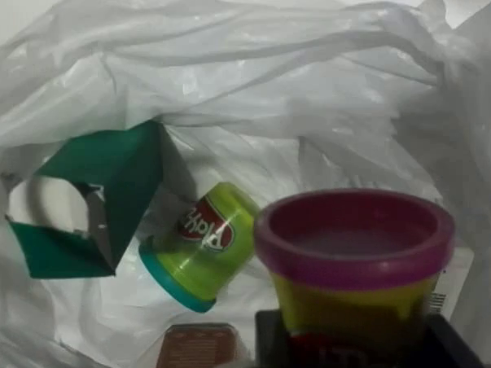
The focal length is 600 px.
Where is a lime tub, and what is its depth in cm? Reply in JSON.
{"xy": [209, 241], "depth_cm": 29.6}
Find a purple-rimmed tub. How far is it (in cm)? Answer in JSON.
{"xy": [359, 308], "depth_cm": 13.3}
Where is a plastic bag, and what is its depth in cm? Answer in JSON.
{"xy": [199, 63], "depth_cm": 25.4}
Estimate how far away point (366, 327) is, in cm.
13.7
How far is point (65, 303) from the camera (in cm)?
35.8
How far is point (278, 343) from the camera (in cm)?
14.6
